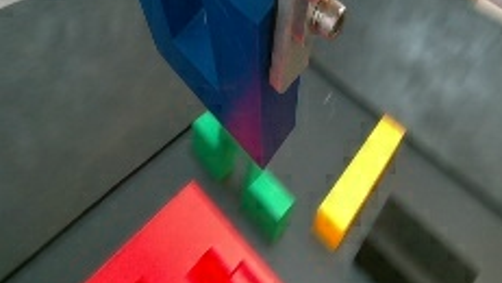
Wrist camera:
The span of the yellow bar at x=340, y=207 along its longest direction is 20.7 cm.
